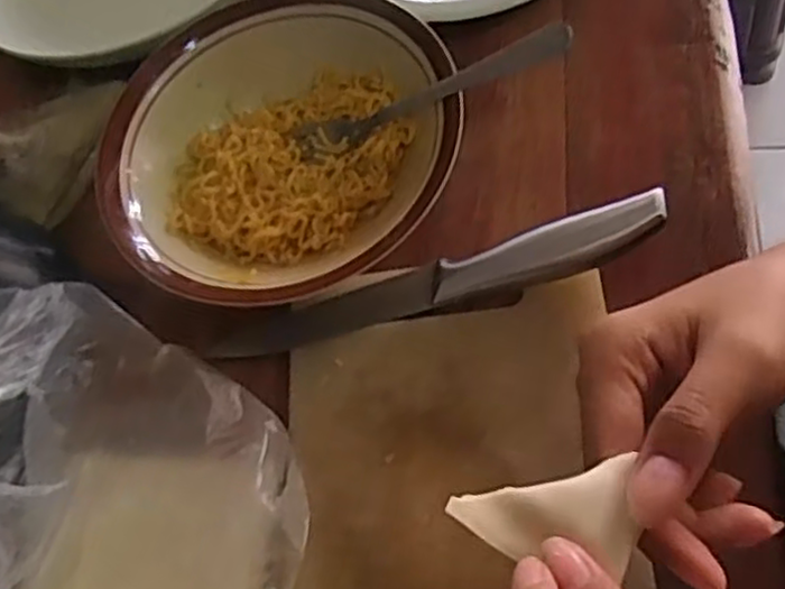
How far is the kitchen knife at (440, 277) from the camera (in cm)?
36.8
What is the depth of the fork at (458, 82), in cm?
37.9
